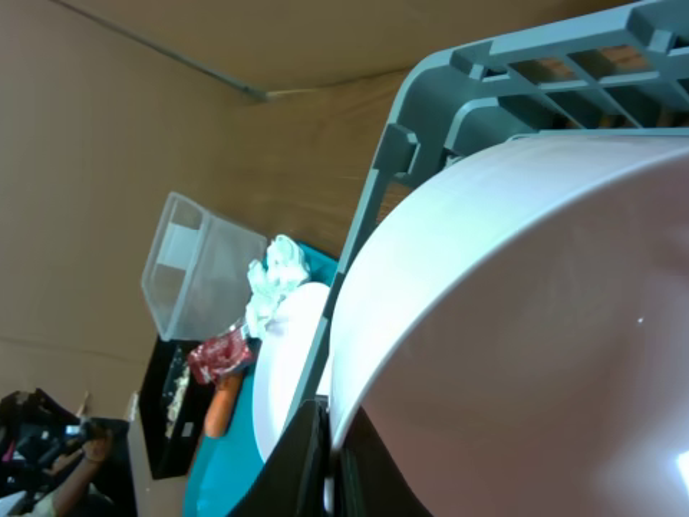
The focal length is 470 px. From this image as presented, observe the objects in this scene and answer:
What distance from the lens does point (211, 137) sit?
1007 millimetres

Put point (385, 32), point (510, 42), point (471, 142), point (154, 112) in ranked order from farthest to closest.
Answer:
point (154, 112), point (385, 32), point (471, 142), point (510, 42)

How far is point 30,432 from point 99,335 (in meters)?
0.39

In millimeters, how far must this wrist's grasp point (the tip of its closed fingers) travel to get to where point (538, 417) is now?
90

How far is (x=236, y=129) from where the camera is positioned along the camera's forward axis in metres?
0.96

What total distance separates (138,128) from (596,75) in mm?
916

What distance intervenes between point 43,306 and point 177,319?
51.6 cm

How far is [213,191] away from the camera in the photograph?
0.97 m

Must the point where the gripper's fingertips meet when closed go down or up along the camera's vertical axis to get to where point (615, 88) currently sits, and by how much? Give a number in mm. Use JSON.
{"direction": "up", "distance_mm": 111}

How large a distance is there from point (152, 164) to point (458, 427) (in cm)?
95.9

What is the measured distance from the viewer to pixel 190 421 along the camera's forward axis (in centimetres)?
66.3

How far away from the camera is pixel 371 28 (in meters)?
0.41

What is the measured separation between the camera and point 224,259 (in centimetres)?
60.6

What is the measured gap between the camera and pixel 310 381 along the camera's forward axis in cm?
27.7

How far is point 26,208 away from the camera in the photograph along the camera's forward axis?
2.837ft

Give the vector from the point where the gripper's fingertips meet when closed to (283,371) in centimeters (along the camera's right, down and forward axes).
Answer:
(-6.1, 8.3, 39.0)

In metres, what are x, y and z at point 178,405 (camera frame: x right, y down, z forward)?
(-0.267, 0.237, 0.742)

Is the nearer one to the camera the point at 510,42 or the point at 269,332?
the point at 510,42

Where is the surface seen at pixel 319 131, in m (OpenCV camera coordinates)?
(-0.033, -0.166, 0.610)

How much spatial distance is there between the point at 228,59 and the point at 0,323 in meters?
0.68

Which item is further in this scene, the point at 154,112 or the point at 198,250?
the point at 154,112

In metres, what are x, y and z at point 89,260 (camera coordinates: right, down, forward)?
(-0.527, 0.004, 0.944)

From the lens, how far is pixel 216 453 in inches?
23.92

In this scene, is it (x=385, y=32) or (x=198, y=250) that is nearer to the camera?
(x=385, y=32)

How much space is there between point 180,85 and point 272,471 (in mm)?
1021

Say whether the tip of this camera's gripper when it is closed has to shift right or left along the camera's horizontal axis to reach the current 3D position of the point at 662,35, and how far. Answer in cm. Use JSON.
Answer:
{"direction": "right", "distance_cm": 11.6}

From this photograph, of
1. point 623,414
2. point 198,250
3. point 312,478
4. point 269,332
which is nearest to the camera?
point 312,478
